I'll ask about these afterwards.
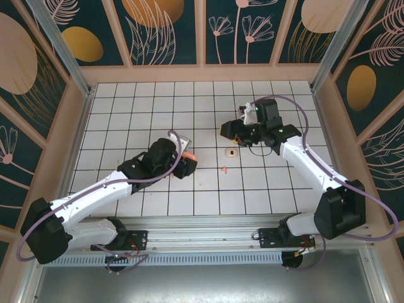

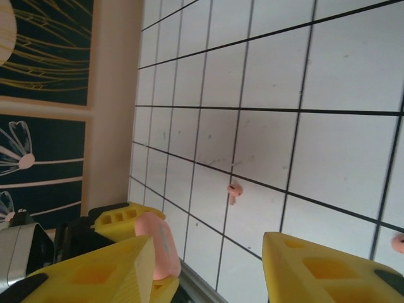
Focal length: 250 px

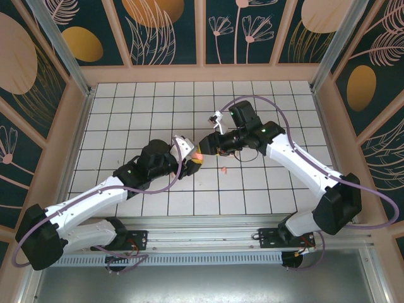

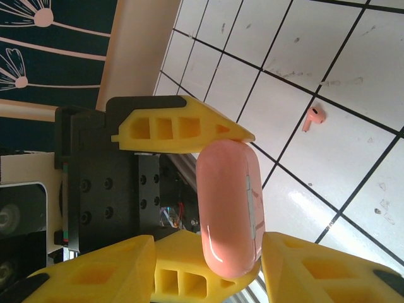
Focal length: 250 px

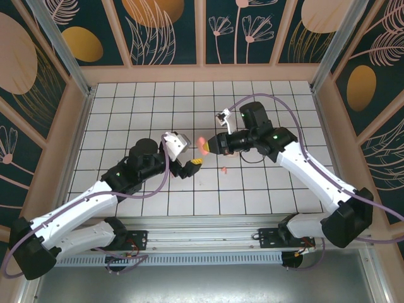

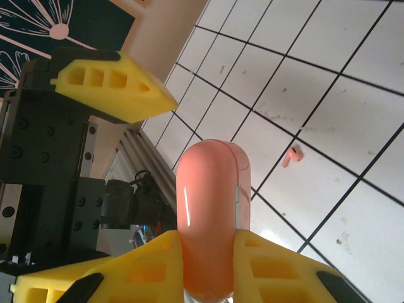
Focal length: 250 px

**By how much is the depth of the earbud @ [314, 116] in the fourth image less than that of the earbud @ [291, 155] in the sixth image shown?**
5.0 centimetres.

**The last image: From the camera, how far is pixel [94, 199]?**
17.2 centimetres.

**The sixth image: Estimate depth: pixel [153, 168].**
59.9 centimetres.

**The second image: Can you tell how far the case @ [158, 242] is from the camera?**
20.3 centimetres.

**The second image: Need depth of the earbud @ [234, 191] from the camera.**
36.6 centimetres.

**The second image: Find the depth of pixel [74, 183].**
70.5 centimetres.

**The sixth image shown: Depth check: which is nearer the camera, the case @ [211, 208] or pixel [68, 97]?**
The case @ [211, 208].

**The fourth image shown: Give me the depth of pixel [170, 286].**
11.9 centimetres.

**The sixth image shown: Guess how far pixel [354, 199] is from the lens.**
28.4 centimetres.

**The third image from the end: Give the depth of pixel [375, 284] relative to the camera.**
5.6 centimetres.

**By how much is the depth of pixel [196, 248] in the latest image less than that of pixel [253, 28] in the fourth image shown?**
30.2 centimetres.

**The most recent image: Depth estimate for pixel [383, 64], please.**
29.5 centimetres.

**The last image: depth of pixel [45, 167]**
14.8 centimetres.

